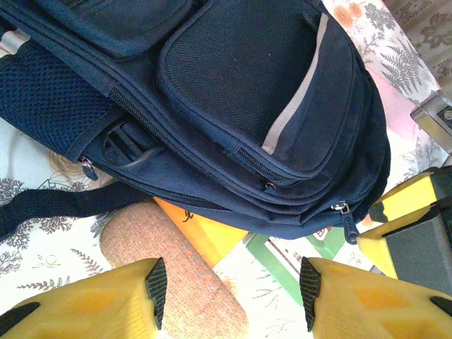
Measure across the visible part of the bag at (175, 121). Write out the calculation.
True size ≈ 33.4 cm
Opposite edges: (8, 121), (385, 121)
Size in pixels = 385 - 8 = 377 px
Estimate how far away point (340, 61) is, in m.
0.288
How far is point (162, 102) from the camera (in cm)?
18.2
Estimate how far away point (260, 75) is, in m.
0.235
